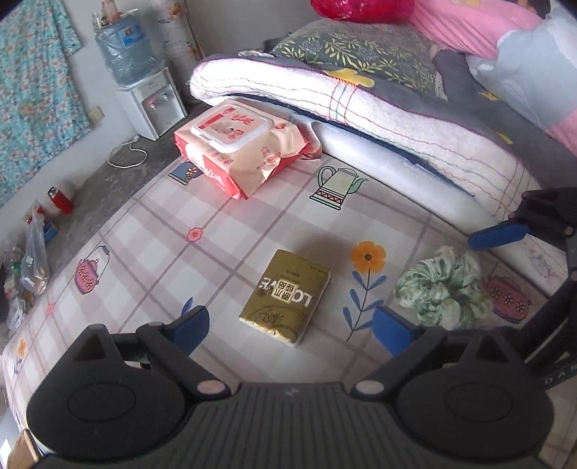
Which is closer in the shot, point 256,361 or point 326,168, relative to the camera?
point 256,361

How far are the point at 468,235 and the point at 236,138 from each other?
0.302 metres

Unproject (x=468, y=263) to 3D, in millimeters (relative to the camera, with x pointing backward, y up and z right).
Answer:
(-203, -17, 158)

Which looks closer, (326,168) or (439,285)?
(439,285)

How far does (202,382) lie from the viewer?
0.063 m

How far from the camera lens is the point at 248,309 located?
8.90 inches

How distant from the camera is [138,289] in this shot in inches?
11.19

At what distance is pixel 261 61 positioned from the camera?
0.331 metres

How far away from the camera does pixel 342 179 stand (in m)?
0.319

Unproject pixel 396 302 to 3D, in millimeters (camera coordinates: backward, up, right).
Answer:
(-236, -54, 98)

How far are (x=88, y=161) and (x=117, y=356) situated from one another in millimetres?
1745

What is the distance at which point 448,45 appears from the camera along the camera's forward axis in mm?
492

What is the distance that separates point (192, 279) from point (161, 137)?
139.1cm

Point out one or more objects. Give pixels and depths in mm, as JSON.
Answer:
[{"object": "gold tissue pack", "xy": [287, 299], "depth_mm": 223}]

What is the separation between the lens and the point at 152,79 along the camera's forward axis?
1085mm

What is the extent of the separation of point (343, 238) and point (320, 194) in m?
0.065

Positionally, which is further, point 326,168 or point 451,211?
point 326,168

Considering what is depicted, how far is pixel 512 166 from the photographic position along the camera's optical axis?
0.714 ft
